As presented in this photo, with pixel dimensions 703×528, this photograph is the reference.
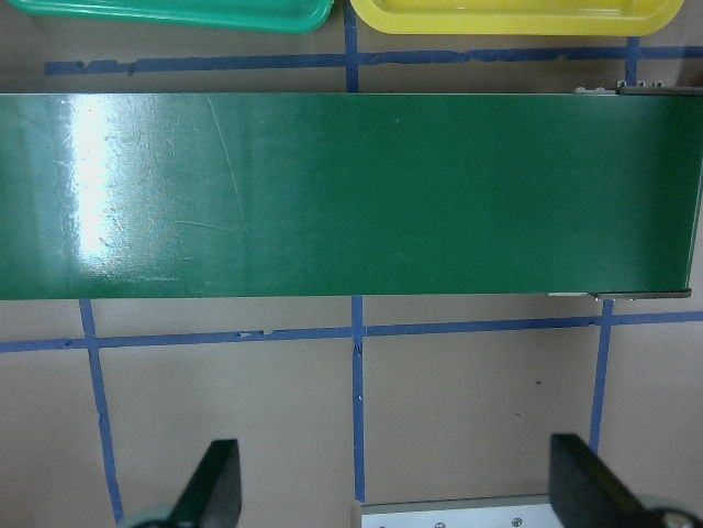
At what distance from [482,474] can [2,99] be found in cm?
52.7

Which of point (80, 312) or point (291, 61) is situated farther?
point (80, 312)

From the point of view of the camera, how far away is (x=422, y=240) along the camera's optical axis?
0.385 meters

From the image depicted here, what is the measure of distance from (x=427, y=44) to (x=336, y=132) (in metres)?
0.124

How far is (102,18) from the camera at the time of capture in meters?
0.381

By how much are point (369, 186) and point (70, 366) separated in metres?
0.330

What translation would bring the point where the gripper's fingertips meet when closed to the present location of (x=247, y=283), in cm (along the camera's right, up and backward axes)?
(-9.2, 4.3, -22.6)

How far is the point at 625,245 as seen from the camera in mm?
392

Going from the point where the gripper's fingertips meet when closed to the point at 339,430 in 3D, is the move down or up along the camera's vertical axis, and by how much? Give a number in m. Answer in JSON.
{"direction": "down", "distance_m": 0.106}

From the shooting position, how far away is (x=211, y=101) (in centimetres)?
35.9

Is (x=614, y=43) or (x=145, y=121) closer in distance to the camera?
(x=145, y=121)

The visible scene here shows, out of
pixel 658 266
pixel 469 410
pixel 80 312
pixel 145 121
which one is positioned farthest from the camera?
pixel 469 410

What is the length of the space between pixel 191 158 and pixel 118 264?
0.097m

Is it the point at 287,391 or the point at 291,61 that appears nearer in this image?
the point at 291,61

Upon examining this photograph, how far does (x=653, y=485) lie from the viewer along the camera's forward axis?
534 millimetres

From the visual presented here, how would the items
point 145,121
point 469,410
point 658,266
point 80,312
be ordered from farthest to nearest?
point 469,410, point 80,312, point 658,266, point 145,121

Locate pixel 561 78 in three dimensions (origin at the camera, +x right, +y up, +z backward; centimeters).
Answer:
(17.5, 15.6, -43.0)

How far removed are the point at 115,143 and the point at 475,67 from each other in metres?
0.288

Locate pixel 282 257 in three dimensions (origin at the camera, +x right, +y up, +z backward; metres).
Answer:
(-0.053, 0.005, -0.383)

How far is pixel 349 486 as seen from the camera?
0.518 meters

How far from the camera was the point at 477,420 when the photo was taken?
506 millimetres

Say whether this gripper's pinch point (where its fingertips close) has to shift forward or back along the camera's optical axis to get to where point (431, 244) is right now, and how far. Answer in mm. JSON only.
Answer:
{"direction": "forward", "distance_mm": 225}

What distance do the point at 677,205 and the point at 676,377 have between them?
0.686ft

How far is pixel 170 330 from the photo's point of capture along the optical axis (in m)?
0.470

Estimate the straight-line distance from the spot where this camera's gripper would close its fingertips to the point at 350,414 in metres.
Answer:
0.350

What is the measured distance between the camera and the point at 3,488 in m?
0.503

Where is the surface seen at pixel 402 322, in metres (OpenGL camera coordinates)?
(0.046, -0.055, -0.478)
